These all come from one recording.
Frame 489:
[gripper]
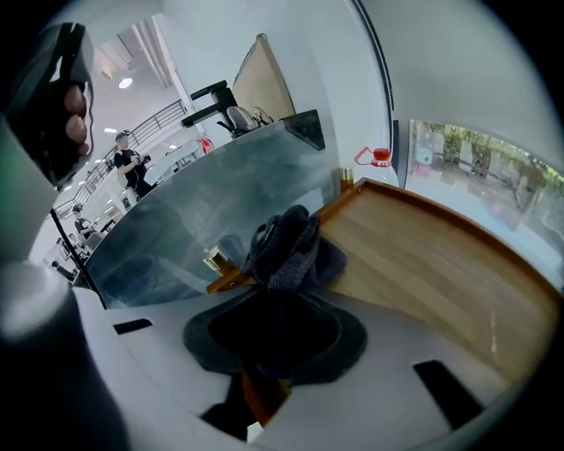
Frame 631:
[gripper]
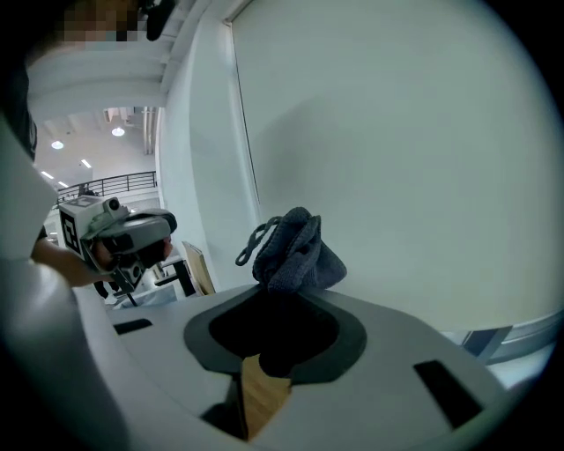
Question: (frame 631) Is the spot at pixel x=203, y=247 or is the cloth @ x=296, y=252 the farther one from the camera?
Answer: the spot at pixel x=203, y=247

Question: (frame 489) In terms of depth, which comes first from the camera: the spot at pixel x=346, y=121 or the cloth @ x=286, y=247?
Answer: the cloth @ x=286, y=247

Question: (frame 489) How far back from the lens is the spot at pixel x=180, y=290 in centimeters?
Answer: 17.6 centimetres

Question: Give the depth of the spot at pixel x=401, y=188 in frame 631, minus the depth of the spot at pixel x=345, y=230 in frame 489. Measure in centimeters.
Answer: 4.9 centimetres

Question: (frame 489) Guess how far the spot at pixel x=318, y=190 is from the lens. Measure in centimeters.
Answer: 22.3 centimetres

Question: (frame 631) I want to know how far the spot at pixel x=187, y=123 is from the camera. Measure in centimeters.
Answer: 35.4 centimetres

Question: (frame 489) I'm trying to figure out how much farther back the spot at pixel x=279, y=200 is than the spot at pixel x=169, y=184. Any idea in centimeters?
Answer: 7.6 centimetres

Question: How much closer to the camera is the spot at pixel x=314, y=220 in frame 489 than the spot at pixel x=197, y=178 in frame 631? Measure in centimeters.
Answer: 26.9 centimetres

